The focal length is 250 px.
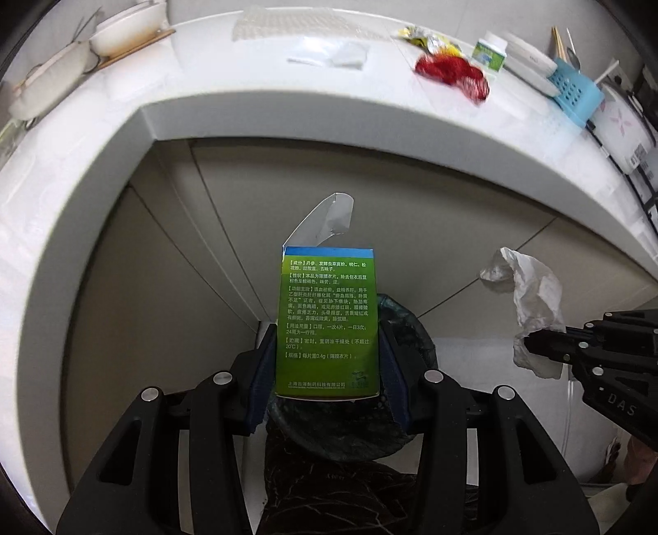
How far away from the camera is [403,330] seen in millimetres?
417

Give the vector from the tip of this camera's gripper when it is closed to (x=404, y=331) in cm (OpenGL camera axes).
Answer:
(13.5, -7.1, -28.6)

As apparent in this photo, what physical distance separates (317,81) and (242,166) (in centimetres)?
10.6

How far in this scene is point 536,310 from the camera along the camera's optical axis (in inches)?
4.65

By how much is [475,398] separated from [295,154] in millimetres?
200

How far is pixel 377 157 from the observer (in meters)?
0.185

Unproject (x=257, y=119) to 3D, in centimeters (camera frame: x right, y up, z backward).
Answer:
(-4.5, 9.8, -14.0)

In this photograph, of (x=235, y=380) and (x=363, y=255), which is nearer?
(x=235, y=380)

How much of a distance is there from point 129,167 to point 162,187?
0.268 feet

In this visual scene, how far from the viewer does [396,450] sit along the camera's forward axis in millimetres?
312

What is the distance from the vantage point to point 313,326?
0.112m

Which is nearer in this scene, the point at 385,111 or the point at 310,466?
the point at 385,111

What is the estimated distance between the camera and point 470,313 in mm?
537

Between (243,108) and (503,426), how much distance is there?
0.650ft

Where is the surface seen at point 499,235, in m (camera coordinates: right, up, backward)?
(0.208, 0.042, -0.252)

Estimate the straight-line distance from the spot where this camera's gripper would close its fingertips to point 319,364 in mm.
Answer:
26

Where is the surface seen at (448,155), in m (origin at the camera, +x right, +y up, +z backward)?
(0.085, 0.080, -0.149)

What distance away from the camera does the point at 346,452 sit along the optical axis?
1.027ft

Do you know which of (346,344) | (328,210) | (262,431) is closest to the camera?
(346,344)

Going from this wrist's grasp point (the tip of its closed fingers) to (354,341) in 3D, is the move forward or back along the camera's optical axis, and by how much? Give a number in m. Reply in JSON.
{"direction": "back", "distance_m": 0.021}

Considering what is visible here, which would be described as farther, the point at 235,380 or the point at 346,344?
the point at 346,344

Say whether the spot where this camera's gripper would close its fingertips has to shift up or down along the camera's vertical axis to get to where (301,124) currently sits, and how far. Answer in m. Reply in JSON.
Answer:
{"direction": "up", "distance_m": 0.128}

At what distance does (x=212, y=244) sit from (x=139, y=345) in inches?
7.40

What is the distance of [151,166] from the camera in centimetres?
17.9

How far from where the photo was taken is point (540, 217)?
0.206m

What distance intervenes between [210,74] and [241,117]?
5.7cm

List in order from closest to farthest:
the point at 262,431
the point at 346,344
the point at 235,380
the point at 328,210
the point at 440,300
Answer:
1. the point at 235,380
2. the point at 346,344
3. the point at 328,210
4. the point at 440,300
5. the point at 262,431
